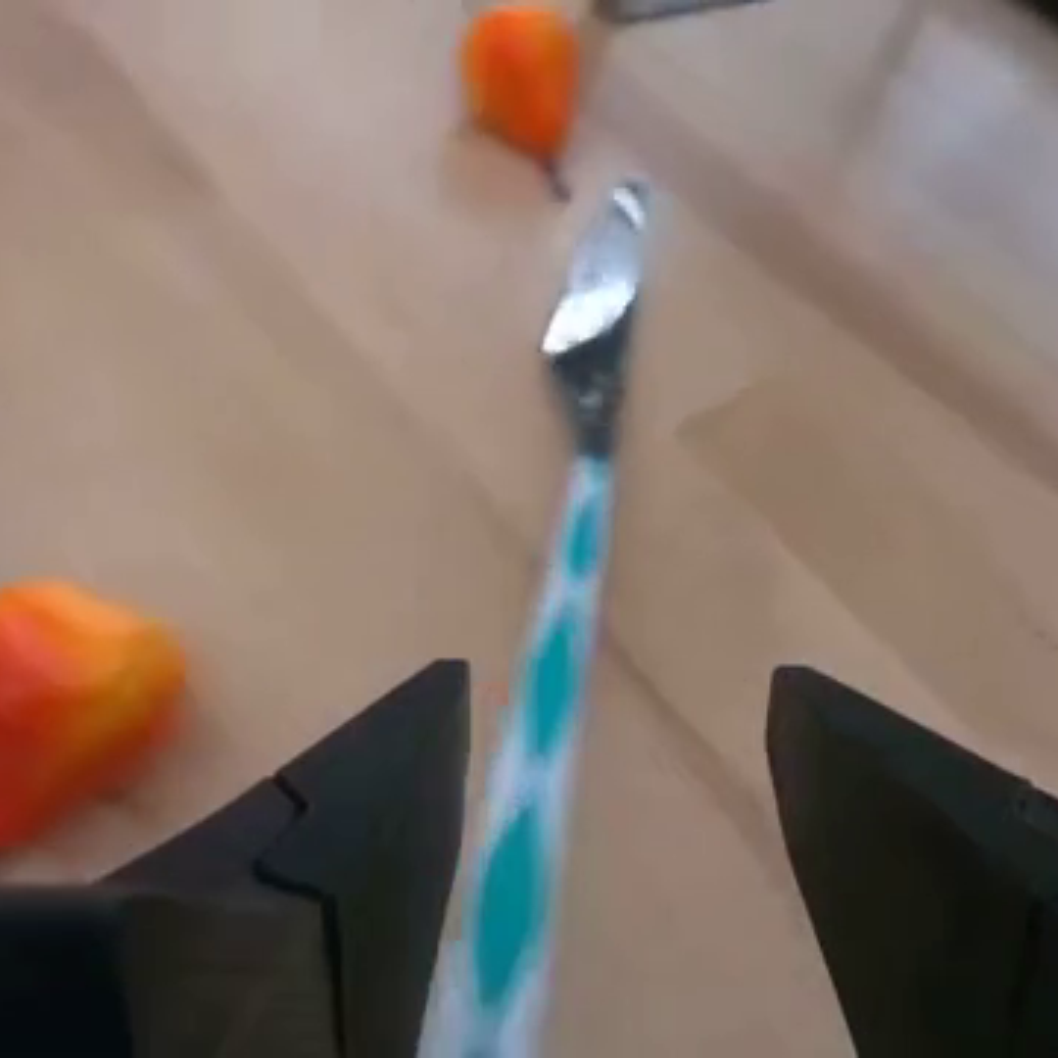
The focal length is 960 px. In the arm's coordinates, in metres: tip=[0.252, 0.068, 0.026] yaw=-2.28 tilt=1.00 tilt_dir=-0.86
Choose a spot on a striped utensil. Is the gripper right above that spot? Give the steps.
Striped utensil: pixel (492, 968)
Going straight down, the gripper lands at: (546, 834)
Gap right in the picture ≈ -0.008 m
Gap up in the picture ≈ -0.019 m
Picture right, in the arm's axes = (cos(yaw), sin(yaw)) = (cos(-2.28), sin(-2.28)) = (-0.651, -0.759)
Picture up, in the arm's axes = (-sin(yaw), cos(yaw)) = (0.759, -0.651)
Move = gap right × picture right + gap up × picture up = -0.008 × (-0.651, -0.759) + (-0.019) × (0.759, -0.651) = (-0.009, 0.018) m
New position = tip + move = (0.252, 0.068) + (-0.009, 0.018) = (0.243, 0.086) m
Length of the move = √((-0.009)² + 0.018²) = 0.02012 m
Lined up (within 0.02 m)? 0.02012 ≥ 0.02, so no
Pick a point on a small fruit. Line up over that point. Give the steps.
Small fruit: pixel (57, 665)
Going straight down, the gripper lands at: (546, 834)
Gap right in the picture ≈ -0.068 m
Gap up in the picture ≈ 0.007 m
Picture right, in the arm's axes = (cos(yaw), sin(yaw)) = (cos(-2.28), sin(-2.28)) = (-0.651, -0.759)
Picture up, in the arm's axes = (-sin(yaw), cos(yaw)) = (0.759, -0.651)
Move = gap right × picture right + gap up × picture up = -0.068 × (-0.651, -0.759) + 0.007 × (0.759, -0.651) = (0.050, 0.047) m
New position = tip + move = (0.252, 0.068) + (0.050, 0.047) = (0.302, 0.115) m
Length of the move = √(0.050² + 0.047²) = 0.069 m
Lined up to begin with (within 0.02 m)? 0.069 ≥ 0.02, so no
